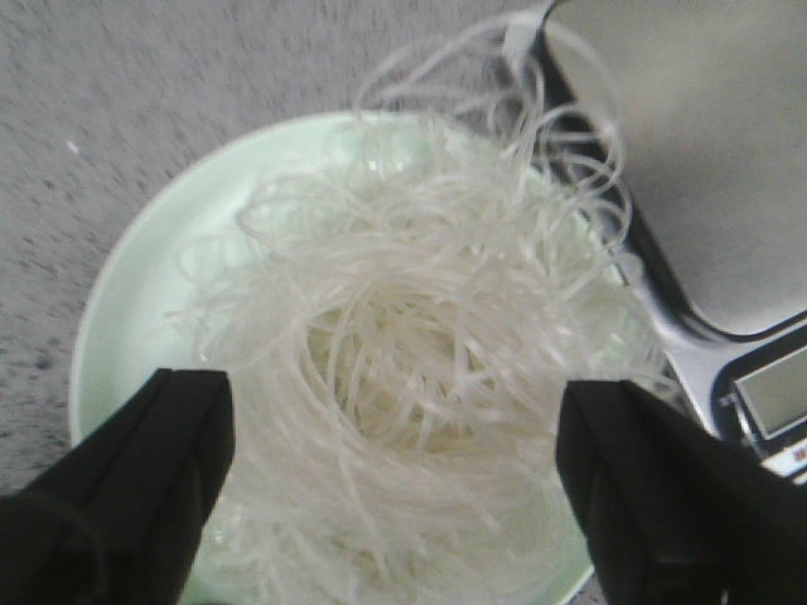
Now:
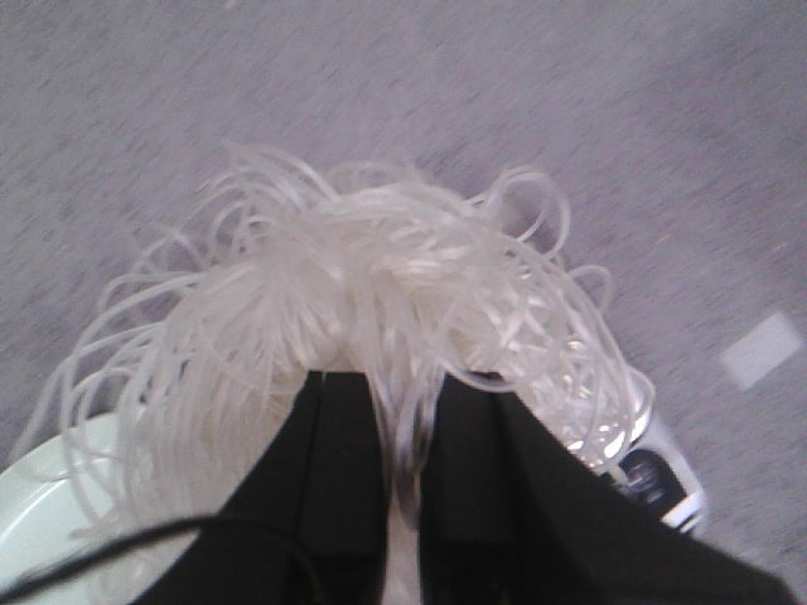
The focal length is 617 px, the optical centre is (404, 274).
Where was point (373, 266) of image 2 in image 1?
moved
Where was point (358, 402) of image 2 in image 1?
on the gripper
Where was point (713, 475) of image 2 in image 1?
out of view
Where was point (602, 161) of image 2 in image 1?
out of view
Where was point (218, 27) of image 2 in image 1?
out of view
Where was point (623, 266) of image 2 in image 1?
out of view
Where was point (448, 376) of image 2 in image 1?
moved
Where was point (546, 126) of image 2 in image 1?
out of view
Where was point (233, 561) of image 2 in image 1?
on the gripper
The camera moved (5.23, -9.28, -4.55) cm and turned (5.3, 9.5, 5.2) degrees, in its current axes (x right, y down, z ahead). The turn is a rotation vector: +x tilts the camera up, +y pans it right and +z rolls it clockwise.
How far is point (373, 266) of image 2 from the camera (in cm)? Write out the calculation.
In image 1: it moved, so can't triangulate
Depth by eye ≈ 14.1 cm
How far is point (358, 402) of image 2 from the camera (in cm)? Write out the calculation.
In image 1: it moves with the camera, so can't triangulate
Depth by eye ≈ 10.4 cm
